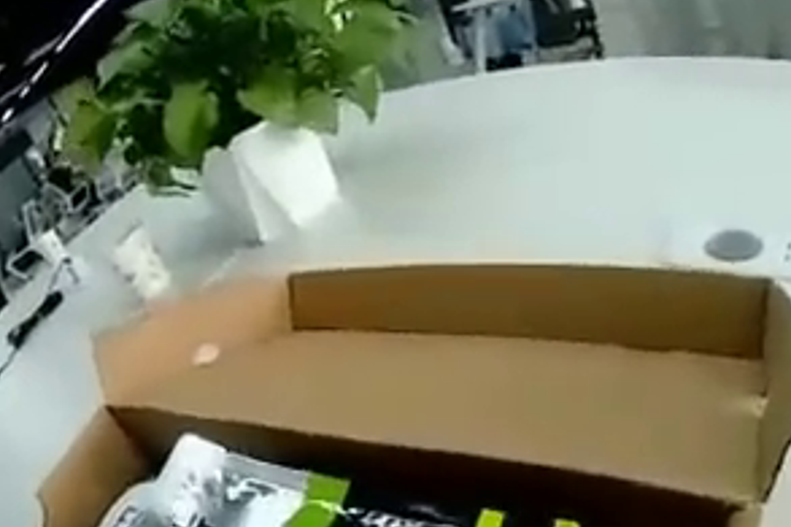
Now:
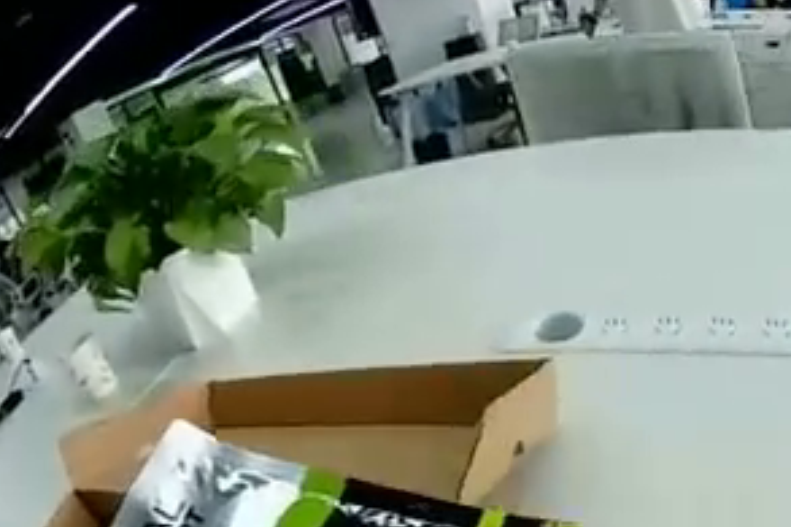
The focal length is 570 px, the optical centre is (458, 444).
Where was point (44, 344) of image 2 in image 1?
[89, 243]
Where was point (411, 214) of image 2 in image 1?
[502, 116]
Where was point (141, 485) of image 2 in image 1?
moved
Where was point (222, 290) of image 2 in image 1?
[298, 177]
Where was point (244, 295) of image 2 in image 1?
[323, 185]
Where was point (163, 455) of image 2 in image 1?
moved
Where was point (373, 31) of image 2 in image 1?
out of view
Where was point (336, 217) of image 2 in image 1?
[423, 114]
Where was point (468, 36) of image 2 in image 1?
out of view
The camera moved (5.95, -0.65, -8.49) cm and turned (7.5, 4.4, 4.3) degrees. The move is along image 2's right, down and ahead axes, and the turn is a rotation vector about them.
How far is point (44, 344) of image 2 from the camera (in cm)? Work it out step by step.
Match in image 1: (89, 243)
Lens distortion: too large to triangulate
Depth by eye ≈ 110.8 cm
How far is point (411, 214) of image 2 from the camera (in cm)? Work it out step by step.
Match in image 1: (502, 116)
Lens distortion: too large to triangulate
Depth by eye ≈ 77.4 cm
